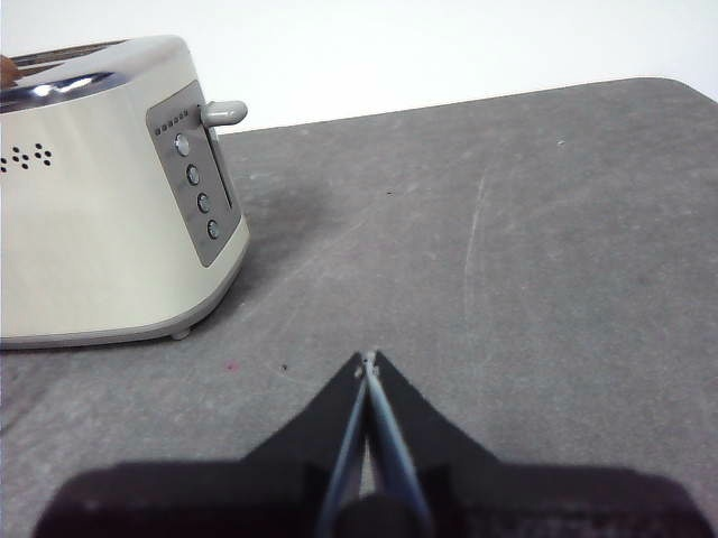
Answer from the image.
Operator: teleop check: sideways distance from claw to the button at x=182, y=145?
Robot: left: 4.8 in
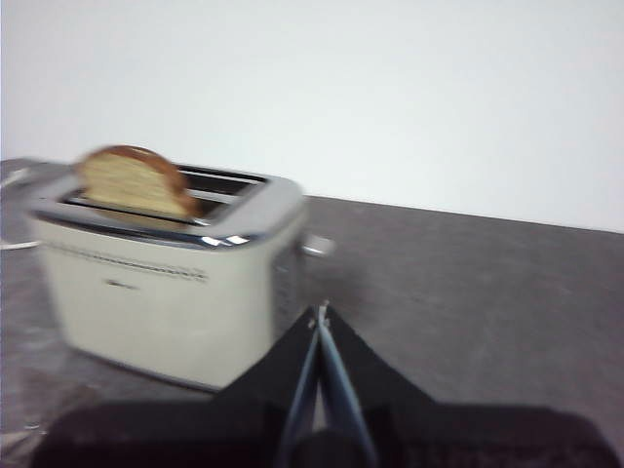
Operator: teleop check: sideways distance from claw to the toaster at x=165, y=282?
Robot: left: 5.2 in
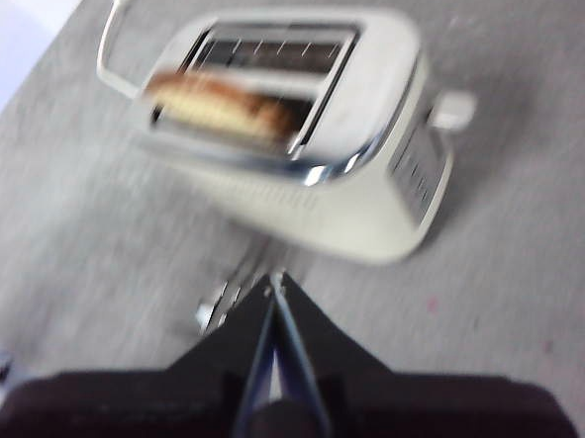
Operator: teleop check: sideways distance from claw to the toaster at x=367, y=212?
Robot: right: 2.6 in
